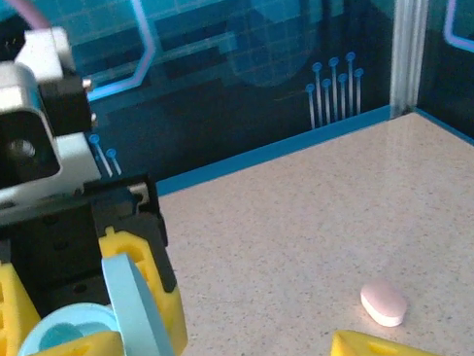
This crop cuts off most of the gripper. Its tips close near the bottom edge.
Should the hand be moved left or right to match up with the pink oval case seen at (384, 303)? Hmm, right.
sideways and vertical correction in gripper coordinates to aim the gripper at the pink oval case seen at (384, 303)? Go 190 mm right and 225 mm down.
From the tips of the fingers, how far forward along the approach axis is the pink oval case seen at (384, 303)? Around 284 mm forward.
